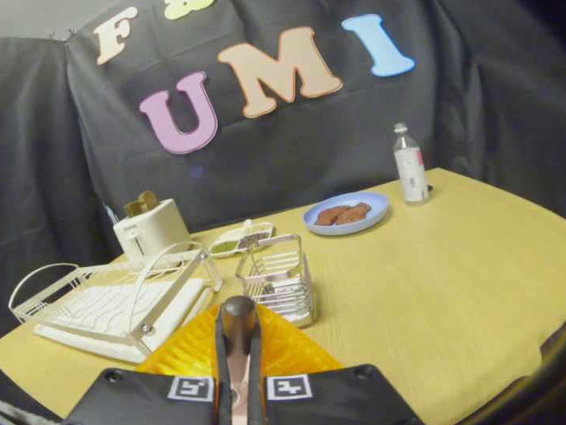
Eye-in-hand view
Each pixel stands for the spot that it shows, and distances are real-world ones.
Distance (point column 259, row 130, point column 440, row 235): 67.5 cm
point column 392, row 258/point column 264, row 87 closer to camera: Point column 392, row 258
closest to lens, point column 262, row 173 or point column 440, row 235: Point column 440, row 235
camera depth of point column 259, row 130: 83.9 cm
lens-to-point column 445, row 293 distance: 26.1 cm
